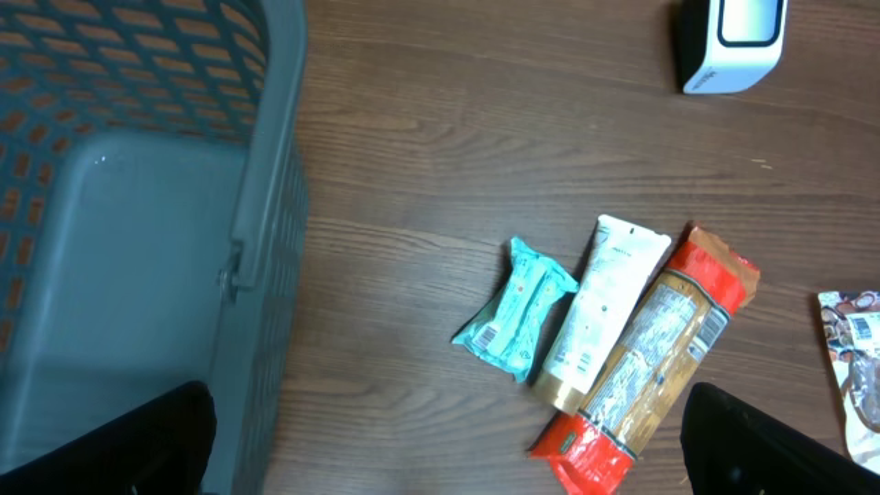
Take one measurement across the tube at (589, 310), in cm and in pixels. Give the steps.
Real span ≈ 20.6 cm
Edge pixels: (542, 398), (636, 226)
Span in pixels = √((636 − 542)² + (398 − 226)²) = 196 px
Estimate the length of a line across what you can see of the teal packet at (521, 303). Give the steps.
Real span ≈ 12.1 cm
Edge pixels: (487, 362), (548, 257)
Span in pixels = √((548 − 487)² + (362 − 257)²) = 121 px
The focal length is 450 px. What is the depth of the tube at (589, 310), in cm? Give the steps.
Distance = focal length × real span / span in pixels = 450 × 20.6 / 196 = 47.3 cm
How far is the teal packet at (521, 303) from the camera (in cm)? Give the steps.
Distance = focal length × real span / span in pixels = 450 × 12.1 / 121 = 45.0 cm
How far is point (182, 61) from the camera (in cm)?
31.1
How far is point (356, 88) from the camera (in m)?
0.488
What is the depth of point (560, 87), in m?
0.513
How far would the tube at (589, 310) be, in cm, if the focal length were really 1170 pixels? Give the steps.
Distance = focal length × real span / span in pixels = 1170 × 20.6 / 196 = 123.0 cm
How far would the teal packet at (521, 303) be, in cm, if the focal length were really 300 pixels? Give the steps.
Distance = focal length × real span / span in pixels = 300 × 12.1 / 121 = 30.0 cm
